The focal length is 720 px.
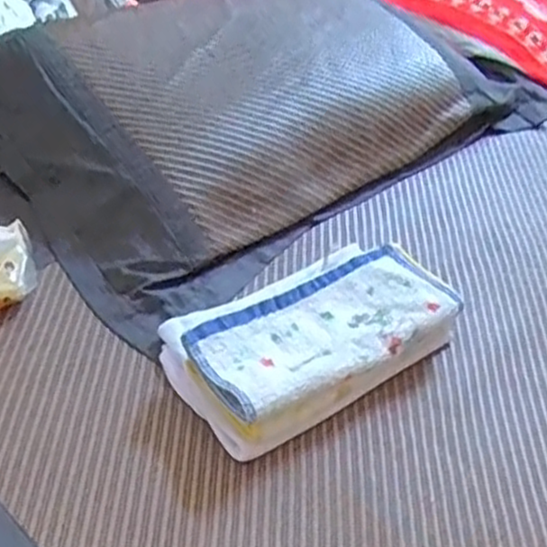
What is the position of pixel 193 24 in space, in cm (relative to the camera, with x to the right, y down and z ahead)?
(-9.5, -29.4, 86.9)

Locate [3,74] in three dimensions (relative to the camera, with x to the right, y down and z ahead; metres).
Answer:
(-0.308, -0.226, 0.829)

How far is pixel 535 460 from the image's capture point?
0.614m

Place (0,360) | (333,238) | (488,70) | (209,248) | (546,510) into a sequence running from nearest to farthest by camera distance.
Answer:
(546,510) < (0,360) < (209,248) < (333,238) < (488,70)

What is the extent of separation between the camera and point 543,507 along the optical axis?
577 mm

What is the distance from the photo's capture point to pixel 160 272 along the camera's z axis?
711 mm

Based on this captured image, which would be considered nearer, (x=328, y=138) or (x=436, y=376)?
(x=436, y=376)

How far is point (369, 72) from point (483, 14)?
1.166ft

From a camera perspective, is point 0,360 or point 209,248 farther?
point 209,248

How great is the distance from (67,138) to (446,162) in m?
0.472

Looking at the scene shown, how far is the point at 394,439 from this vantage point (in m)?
0.616

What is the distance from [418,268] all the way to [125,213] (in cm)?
29.8

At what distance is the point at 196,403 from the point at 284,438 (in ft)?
0.270

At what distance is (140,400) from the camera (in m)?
0.619

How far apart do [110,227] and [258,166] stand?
0.559 feet

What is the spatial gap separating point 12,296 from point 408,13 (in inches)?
31.19

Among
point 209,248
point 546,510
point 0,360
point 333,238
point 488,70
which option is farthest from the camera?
point 488,70

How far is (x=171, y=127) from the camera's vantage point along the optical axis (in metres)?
0.776

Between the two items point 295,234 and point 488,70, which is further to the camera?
point 488,70

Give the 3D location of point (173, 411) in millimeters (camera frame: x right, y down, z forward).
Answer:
(-86, 119, 616)

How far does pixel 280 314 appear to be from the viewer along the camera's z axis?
2.123 feet

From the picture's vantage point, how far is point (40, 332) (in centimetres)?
66.3

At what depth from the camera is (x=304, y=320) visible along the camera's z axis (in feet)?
2.131
